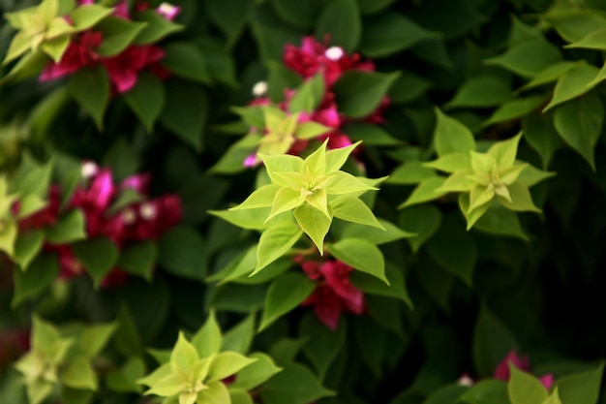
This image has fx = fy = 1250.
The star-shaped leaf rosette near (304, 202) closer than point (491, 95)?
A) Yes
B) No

A

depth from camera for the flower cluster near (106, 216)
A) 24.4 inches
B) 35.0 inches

B

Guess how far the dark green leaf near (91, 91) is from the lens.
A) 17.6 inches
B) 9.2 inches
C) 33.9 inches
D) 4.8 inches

C

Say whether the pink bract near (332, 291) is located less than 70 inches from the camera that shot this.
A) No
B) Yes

B

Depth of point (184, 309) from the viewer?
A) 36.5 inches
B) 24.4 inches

A

